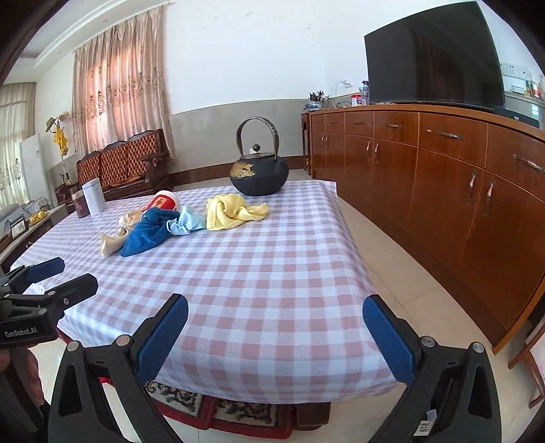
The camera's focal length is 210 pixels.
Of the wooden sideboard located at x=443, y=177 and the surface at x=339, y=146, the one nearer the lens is the wooden sideboard located at x=443, y=177.
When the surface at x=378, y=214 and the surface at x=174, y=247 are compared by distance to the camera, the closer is the surface at x=174, y=247.
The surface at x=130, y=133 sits 207.0 cm from the camera.
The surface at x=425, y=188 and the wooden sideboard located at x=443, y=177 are 12.4 cm apart.
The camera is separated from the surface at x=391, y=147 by 92.6 cm.
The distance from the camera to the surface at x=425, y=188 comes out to 75.6 cm.
